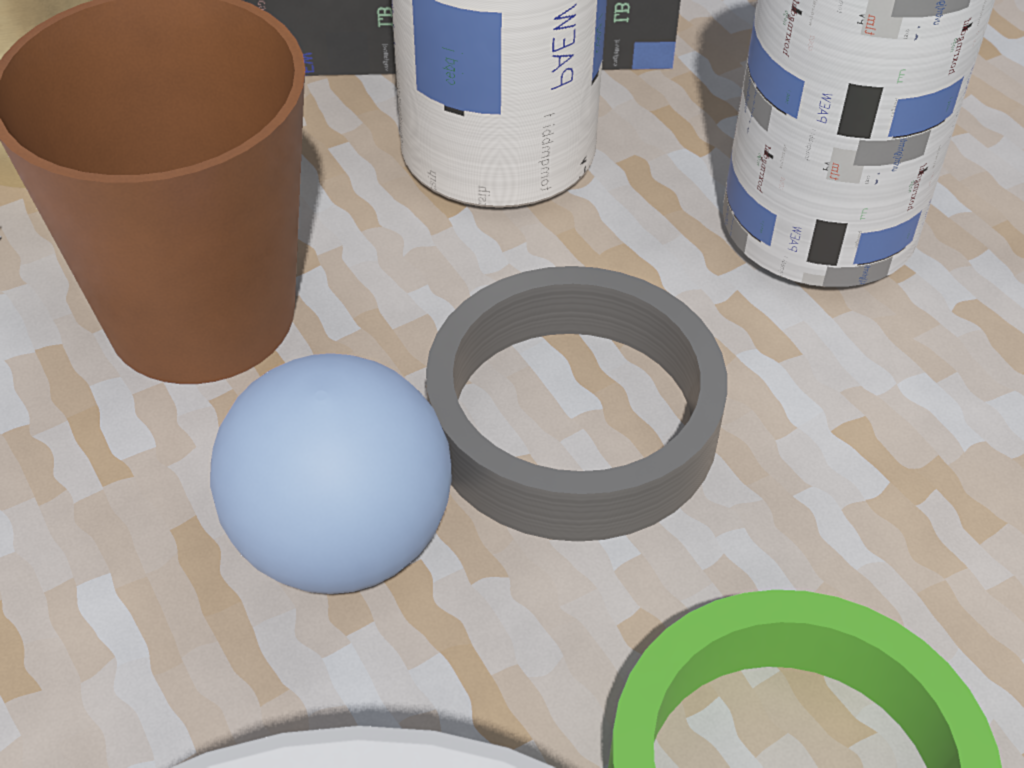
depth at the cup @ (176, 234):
39.1 cm
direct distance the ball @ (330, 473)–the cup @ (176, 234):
8.8 cm
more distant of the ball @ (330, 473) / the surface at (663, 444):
the surface at (663, 444)
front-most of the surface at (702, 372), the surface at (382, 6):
the surface at (702, 372)
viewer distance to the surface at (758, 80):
44.2 cm
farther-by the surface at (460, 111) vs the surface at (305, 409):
11.3 cm
